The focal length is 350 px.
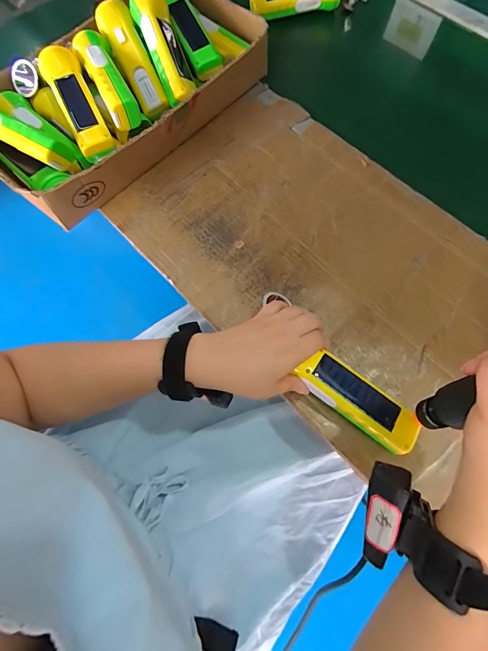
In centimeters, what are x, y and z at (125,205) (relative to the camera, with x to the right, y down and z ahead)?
(-16.4, -17.0, 46.5)

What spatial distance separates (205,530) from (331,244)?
359mm

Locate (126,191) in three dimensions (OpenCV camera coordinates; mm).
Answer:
(-164, -189, 465)

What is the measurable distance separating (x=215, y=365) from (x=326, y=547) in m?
0.264

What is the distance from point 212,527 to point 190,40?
0.700 m

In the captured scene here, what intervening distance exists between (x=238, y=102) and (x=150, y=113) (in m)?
0.151

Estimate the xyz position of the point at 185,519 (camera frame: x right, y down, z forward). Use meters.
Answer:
(-0.060, 0.196, 0.383)

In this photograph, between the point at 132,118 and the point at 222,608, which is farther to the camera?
the point at 132,118

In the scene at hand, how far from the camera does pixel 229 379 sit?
32.6 centimetres

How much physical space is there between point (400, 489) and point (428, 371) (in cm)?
16.7

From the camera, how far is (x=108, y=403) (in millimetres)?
354

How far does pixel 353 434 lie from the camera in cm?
38.0

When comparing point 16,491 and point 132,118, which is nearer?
point 16,491

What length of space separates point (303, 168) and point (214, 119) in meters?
0.163

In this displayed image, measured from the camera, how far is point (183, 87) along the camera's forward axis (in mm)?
423

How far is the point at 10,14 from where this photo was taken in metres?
0.580

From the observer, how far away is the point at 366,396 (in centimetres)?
36.2

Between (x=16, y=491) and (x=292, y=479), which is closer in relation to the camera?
(x=16, y=491)

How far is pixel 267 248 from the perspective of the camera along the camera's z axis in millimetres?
443

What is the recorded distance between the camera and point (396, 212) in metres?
0.458

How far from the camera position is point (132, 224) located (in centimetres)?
45.7

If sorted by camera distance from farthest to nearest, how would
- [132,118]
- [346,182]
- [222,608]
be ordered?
[346,182] → [132,118] → [222,608]

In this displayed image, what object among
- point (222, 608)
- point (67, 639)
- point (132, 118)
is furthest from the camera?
point (132, 118)
